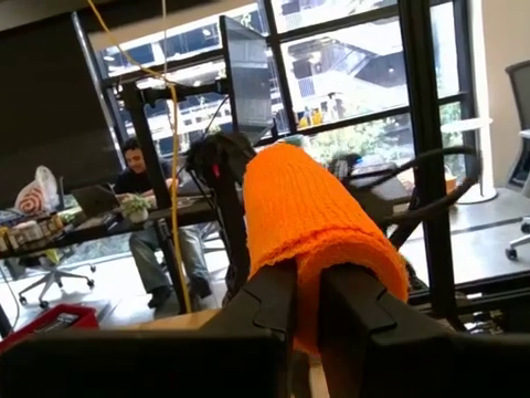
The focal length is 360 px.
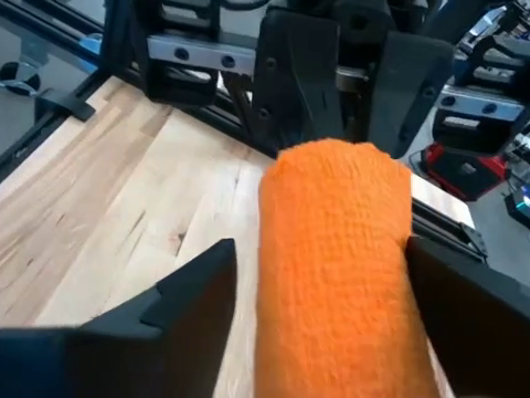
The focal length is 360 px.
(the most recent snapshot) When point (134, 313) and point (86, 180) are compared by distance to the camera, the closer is point (134, 313).
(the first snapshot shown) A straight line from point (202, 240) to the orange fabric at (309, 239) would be 9.4 feet long.
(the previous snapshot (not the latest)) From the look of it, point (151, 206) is 6.5 feet from the camera.
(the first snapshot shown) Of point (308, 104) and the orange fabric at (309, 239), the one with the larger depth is point (308, 104).
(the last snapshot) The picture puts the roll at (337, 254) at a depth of 0.3 feet.
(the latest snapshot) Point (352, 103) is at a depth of 0.5 feet.
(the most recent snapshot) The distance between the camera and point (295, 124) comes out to 0.5 feet.
